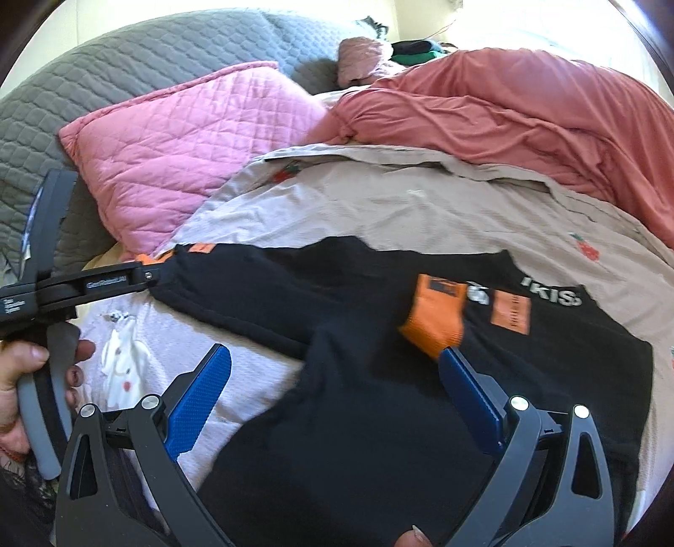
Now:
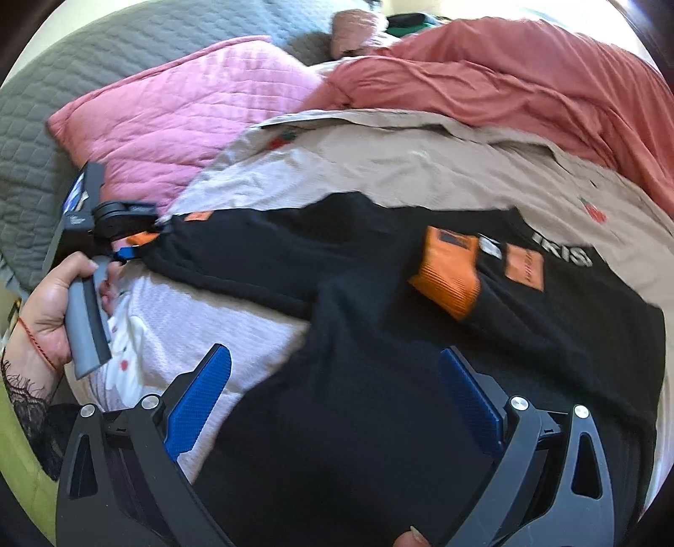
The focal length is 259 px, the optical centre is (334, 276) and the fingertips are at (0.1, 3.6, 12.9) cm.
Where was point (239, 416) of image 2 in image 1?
[236, 445]
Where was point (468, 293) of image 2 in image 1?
[451, 342]
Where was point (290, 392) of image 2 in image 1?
[284, 426]
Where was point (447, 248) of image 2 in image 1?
[435, 296]
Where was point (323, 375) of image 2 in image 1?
[315, 412]
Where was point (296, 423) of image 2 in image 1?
[287, 454]
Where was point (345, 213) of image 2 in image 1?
[340, 257]
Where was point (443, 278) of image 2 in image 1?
[429, 327]
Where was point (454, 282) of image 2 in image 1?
[439, 330]
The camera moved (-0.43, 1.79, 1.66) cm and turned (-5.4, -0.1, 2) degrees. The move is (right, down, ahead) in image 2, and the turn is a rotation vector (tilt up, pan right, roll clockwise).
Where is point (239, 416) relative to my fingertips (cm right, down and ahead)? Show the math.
Same point in image 1: (236, 445)
Lens distortion: too large to triangulate
Depth by eye ≈ 14.0 cm
Right of the camera ≈ -6.1 cm
Down from the camera ≈ 8.9 cm
From the fingertips = (right, down, depth) - fingertips = (-6.1, 8.9, 14.0) - (0.1, 3.6, 12.9) = (-6.2, 5.3, 1.1) cm
If I closed now, would that point be between the fingertips? no
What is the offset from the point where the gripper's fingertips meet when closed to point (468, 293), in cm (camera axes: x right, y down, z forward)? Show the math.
Same point in image 1: (451, 342)
Lens distortion: too large to triangulate
Depth by eye ≈ 17.5 cm
Right of the camera ≈ 10.0 cm
Down from the camera ≈ 1.3 cm
From the fingertips = (right, down, depth) - fingertips = (10.0, 1.3, 17.5) - (0.1, 3.6, 12.9) = (9.9, -2.3, 4.6) cm
If I closed now, would that point be between the fingertips? no
